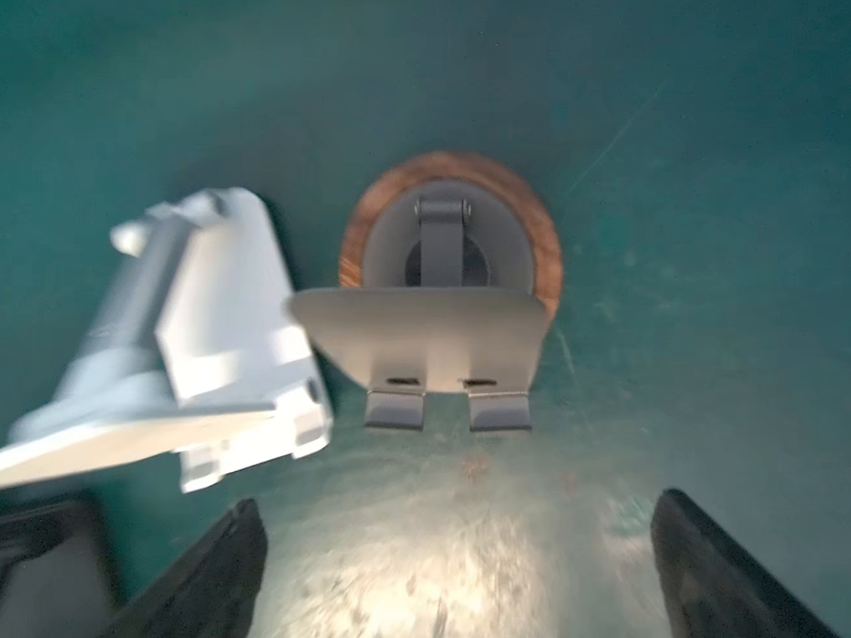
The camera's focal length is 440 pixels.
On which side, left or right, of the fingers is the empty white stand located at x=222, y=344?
left
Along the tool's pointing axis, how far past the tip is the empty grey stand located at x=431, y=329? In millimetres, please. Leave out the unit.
34
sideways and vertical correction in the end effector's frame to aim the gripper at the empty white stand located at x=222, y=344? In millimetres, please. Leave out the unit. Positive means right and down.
-97, 25
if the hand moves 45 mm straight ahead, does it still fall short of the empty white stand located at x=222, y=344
Yes.
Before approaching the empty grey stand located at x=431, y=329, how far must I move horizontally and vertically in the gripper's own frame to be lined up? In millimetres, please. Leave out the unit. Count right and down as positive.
-3, -23
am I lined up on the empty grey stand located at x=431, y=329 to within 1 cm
No.
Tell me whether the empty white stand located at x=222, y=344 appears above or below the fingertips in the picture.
Above.
